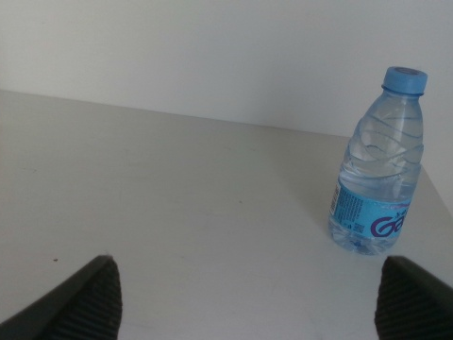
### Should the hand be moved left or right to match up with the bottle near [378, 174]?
right

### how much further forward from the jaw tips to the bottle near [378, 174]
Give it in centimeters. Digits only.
22.8

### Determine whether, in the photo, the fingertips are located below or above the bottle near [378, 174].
below

